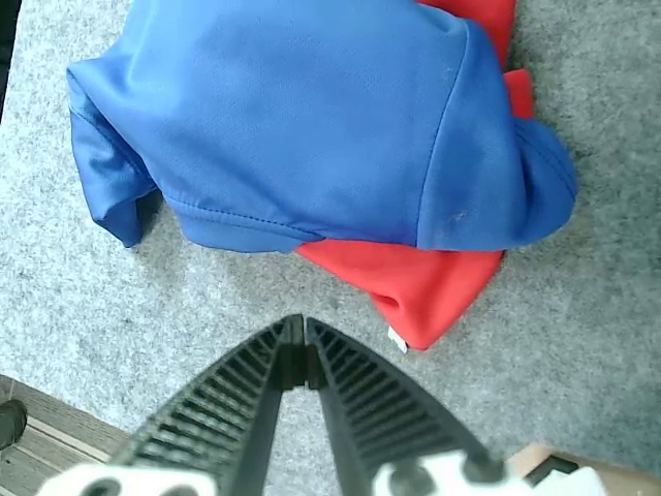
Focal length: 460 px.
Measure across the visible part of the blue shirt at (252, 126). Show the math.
Actual size ≈ 26.1 cm
Edges: (72, 126), (543, 126)
Size in pixels = 543 - 72 = 471 px
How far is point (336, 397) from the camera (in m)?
0.10
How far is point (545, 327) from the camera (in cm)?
24.4
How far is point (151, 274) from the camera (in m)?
0.33
